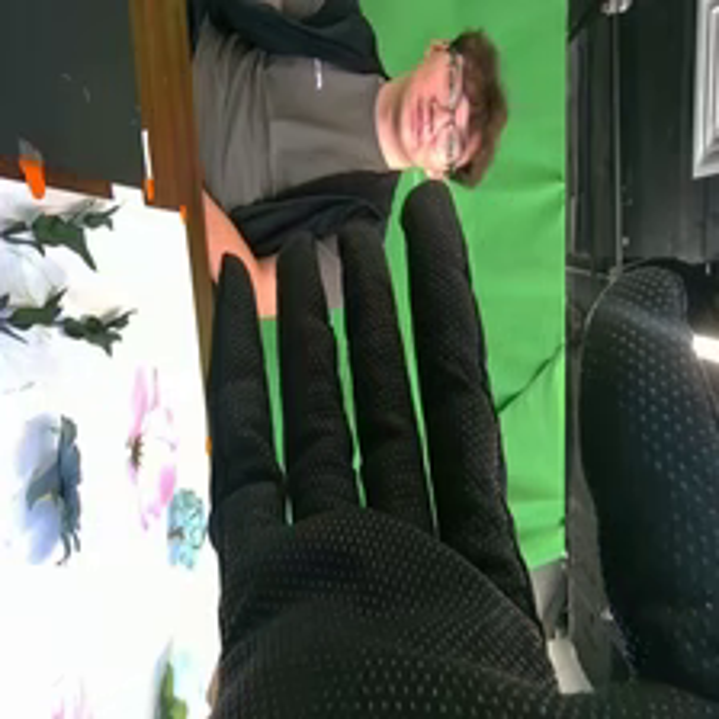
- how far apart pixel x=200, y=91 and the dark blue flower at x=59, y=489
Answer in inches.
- About 27.1 in
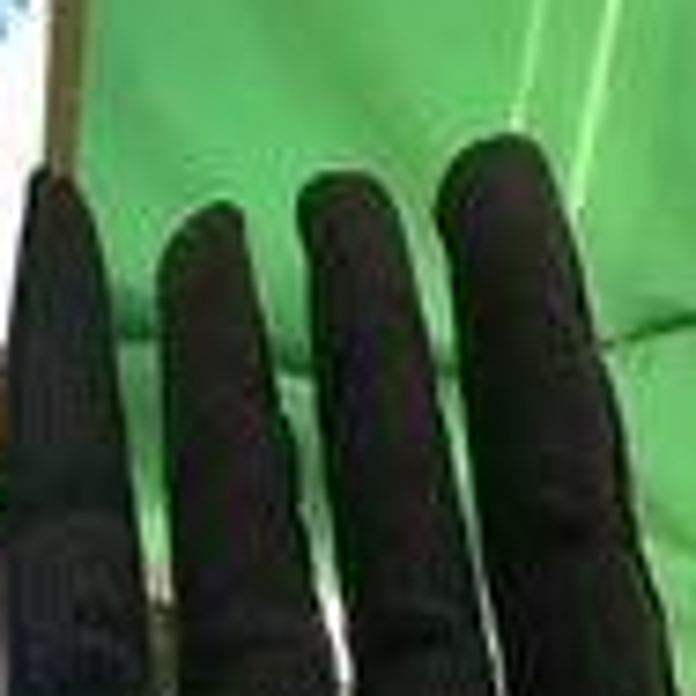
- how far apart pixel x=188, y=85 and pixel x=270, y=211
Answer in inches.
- About 7.2 in
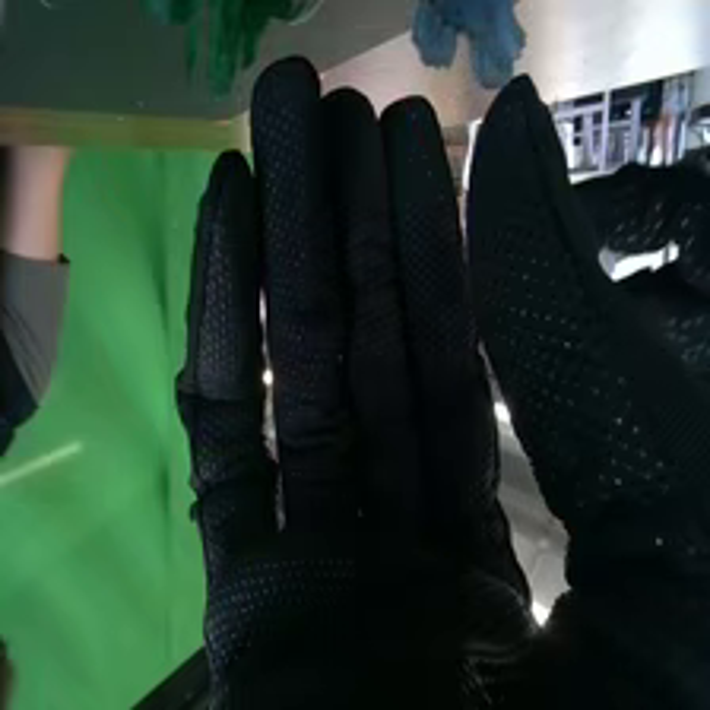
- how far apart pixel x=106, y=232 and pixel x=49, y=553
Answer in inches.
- About 21.5 in
